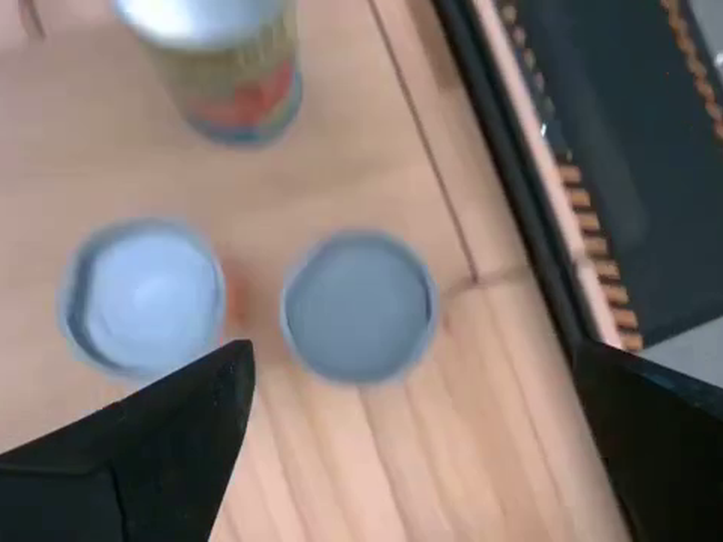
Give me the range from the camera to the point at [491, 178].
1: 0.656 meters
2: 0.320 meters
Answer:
2: 0.320 meters
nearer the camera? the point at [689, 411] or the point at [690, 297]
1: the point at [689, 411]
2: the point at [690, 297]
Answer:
1: the point at [689, 411]
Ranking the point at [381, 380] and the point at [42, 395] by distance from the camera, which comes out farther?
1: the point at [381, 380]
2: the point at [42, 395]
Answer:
2: the point at [42, 395]
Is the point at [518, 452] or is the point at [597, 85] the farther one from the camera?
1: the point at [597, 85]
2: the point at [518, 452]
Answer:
1: the point at [597, 85]
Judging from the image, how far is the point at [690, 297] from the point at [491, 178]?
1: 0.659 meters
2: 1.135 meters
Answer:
2: 1.135 meters
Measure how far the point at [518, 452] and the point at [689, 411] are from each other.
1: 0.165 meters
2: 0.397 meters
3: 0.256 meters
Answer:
3: 0.256 meters
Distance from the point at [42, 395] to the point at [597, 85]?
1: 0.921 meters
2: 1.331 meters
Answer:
2: 1.331 meters
